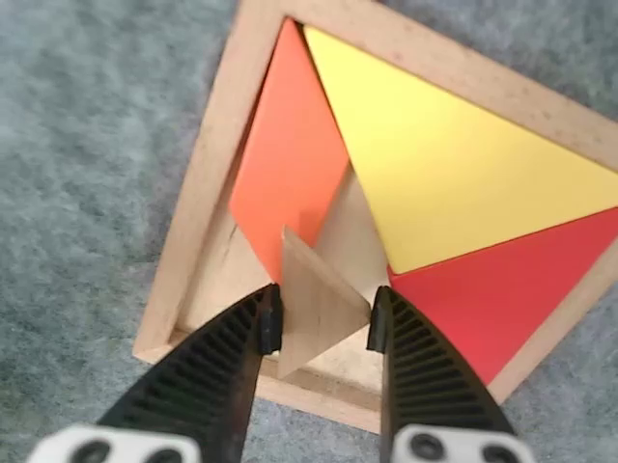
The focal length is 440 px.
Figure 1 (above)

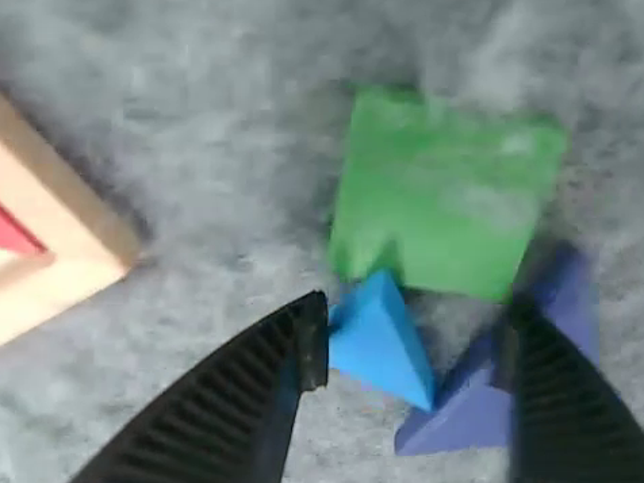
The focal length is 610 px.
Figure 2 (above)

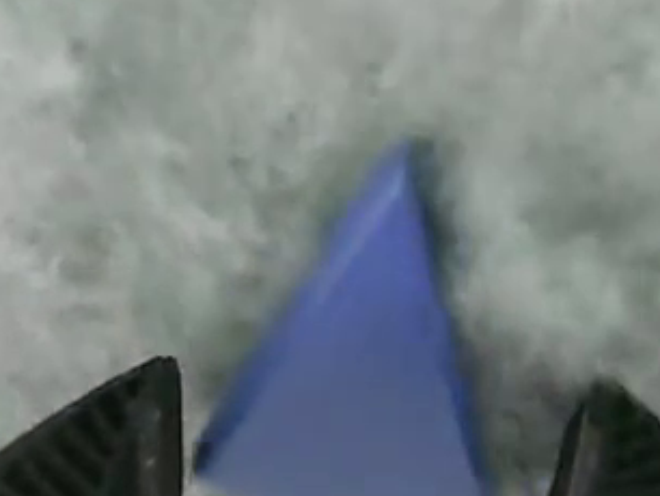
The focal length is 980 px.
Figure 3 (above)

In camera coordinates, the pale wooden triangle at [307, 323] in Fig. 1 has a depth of 11.6 cm.
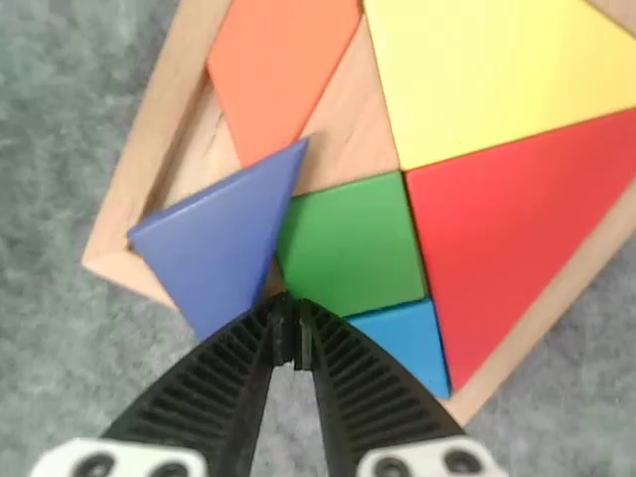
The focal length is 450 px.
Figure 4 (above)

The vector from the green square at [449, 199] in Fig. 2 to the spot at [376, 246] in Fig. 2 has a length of 1.7 cm.
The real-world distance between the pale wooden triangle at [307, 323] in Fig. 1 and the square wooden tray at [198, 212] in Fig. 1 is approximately 4.3 cm.
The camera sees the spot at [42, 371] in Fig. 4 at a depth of 14.3 cm.
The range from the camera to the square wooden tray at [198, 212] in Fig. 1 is 12.1 cm.
